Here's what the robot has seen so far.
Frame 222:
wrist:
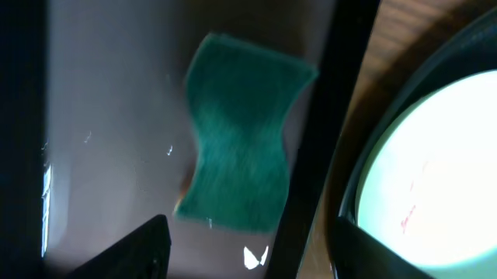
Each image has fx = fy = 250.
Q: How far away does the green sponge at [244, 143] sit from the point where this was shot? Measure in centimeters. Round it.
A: 15 cm
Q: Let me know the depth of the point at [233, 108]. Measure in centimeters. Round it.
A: 15 cm
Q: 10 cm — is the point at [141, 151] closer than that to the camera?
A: No
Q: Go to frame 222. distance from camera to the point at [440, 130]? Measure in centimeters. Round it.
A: 19 cm
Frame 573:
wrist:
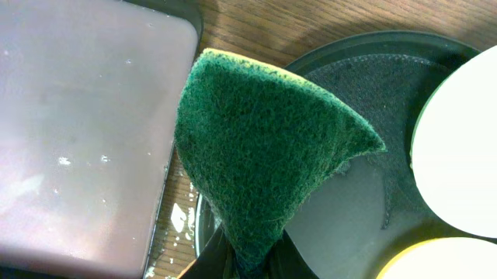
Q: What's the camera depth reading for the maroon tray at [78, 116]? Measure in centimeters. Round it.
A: 22 cm
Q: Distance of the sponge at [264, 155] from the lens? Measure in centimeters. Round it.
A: 7 cm
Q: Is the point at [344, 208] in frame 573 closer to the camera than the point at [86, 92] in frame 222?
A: No
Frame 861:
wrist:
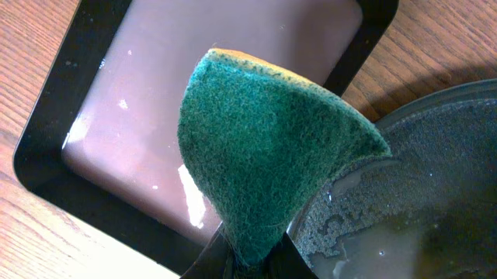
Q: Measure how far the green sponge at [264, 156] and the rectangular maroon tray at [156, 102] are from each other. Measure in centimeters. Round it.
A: 18 cm
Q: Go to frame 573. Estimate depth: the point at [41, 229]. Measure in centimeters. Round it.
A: 23 cm
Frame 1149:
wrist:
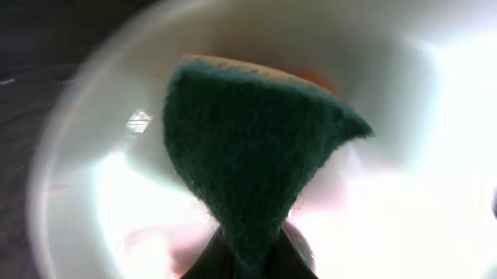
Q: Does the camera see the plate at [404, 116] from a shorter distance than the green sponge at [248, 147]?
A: No
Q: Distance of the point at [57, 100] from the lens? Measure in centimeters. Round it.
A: 8 cm
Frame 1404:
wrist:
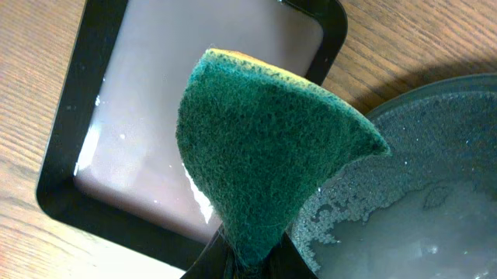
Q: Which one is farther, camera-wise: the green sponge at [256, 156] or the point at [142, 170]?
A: The point at [142, 170]
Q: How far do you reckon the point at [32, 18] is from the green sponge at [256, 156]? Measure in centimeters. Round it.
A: 28 cm
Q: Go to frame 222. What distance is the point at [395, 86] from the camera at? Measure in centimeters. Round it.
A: 19 cm
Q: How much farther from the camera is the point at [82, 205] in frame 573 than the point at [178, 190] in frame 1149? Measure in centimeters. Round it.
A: 13 cm
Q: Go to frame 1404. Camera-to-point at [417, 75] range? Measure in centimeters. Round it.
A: 23 cm
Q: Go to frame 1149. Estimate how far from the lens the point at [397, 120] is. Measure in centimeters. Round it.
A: 9 cm
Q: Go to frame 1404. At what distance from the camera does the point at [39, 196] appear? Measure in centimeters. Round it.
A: 22 cm
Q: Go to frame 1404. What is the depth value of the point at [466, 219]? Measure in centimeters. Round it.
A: 26 cm
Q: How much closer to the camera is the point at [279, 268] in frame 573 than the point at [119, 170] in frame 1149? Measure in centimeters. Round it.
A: 3 cm
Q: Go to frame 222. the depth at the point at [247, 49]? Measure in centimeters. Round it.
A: 14 cm
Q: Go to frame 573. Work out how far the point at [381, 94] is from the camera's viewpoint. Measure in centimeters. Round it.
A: 24 cm
